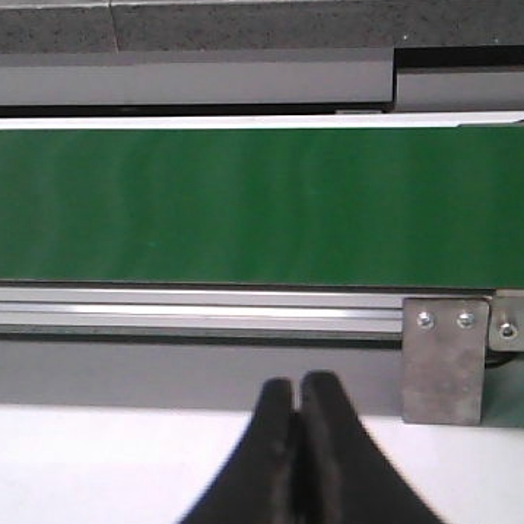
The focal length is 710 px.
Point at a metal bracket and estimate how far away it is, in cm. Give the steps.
Position in the image: (442, 329)
Edges: (404, 360), (484, 361)
Span in the image = √((484 − 404)² + (361 − 360)²) = 80 px
True span ≈ 3.3 cm
Depth = focal length × true span / span in the image = 710 × 3.3 / 80 = 29.3 cm
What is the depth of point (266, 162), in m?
0.383
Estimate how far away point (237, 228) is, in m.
0.331
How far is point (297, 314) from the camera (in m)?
0.295
